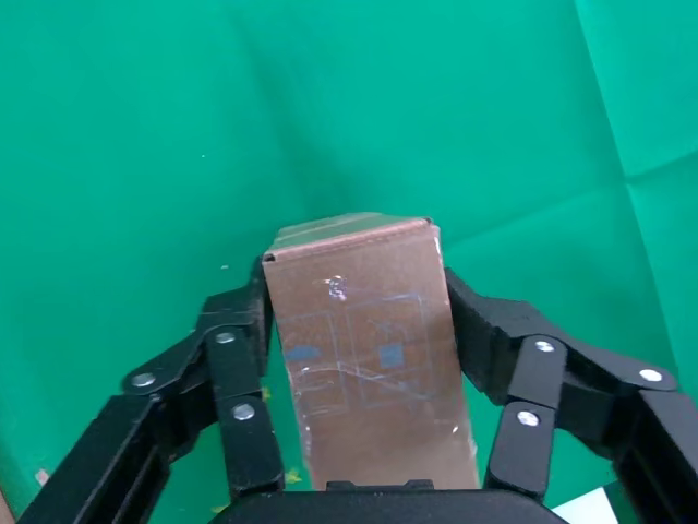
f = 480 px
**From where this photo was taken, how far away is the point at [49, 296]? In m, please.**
0.369 m

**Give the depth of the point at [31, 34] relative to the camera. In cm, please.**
33.3 cm

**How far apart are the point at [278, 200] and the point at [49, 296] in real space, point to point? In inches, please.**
7.9 in

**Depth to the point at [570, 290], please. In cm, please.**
45.7 cm

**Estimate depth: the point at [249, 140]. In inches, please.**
15.0 in

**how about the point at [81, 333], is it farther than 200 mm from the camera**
yes

